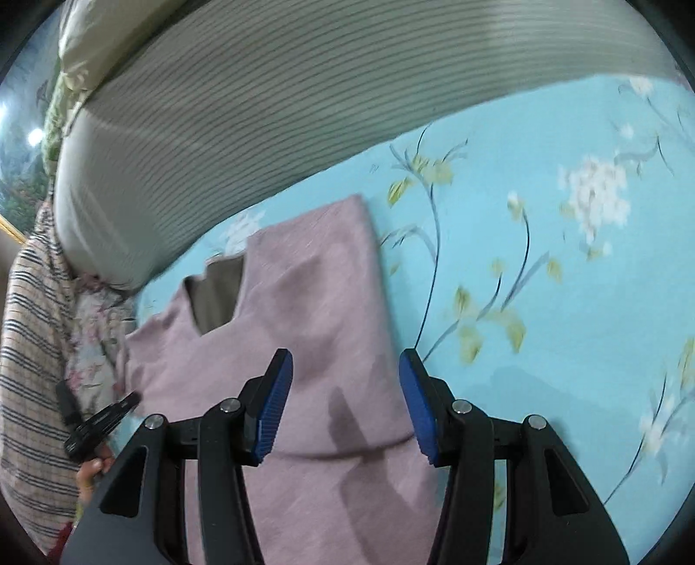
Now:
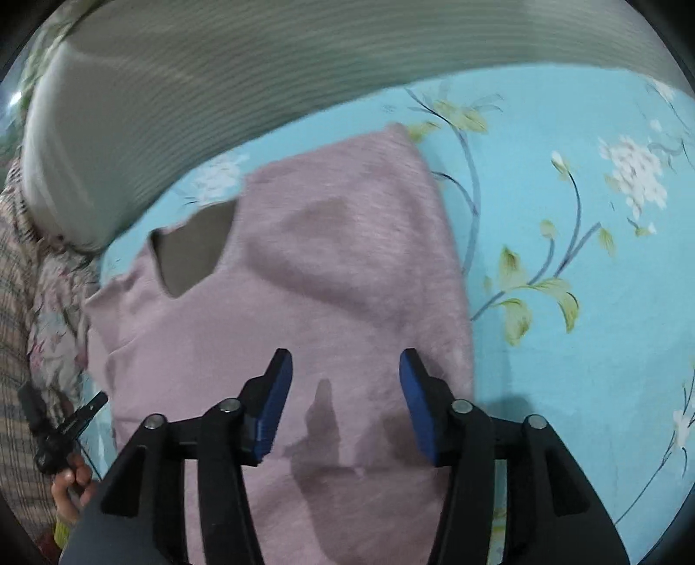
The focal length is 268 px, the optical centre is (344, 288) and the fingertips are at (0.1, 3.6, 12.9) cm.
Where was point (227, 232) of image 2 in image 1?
[240, 283]
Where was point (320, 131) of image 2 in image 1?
[321, 191]
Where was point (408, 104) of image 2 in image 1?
[389, 162]
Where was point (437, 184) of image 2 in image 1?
[405, 240]
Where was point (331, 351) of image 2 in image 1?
[327, 377]
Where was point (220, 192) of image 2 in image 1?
[242, 245]
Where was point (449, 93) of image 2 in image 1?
[424, 146]
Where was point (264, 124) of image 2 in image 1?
[274, 184]
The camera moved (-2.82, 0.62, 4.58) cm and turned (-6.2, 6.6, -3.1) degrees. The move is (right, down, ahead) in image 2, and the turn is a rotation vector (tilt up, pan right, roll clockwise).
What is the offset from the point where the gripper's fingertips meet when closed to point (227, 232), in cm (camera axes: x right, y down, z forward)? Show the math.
Same point in image 1: (240, 283)
Lens distortion: too large to triangulate
Estimated depth ≈ 22.4 cm
Right of the camera ≈ -10.7 cm
Down from the camera ≈ -5.1 cm
Offset = (right, down, depth) − fingertips = (-10.7, -5.1, 22.4) − (0.1, 3.6, 12.9) = (-10.8, -8.7, 9.5) cm
Would closing now pinch that exact spot? no
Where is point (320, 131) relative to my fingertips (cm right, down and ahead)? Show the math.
Same point in image 1: (321, 191)
Lens distortion: large, but it mostly cancels out here
Corrected for the turn = (321, 191) rotated by (6.2, -6.6, 3.1) degrees = (294, 153)
Disparity in x = 294 − 320 = -26 px
Pixels from centre = 294 − 344 = -50 px
Depth = (focal length × move right − pixels from centre × move ahead) ÷ disparity = (268 × (-2.82) − (-50) × 4.58) ÷ (-26) = (-755.76 − (-229)) ÷ (-26) = -526.76 ÷ (-26) = 20.3 cm
Right of the camera ≈ -2.1 cm
Down from the camera ≈ -13.6 cm
Offset = (right, down, depth) − fingertips = (-2.1, -13.6, 20.3) − (0.1, 3.6, 12.9) = (-2.2, -17.2, 7.4) cm
Would closing now pinch that exact spot? no
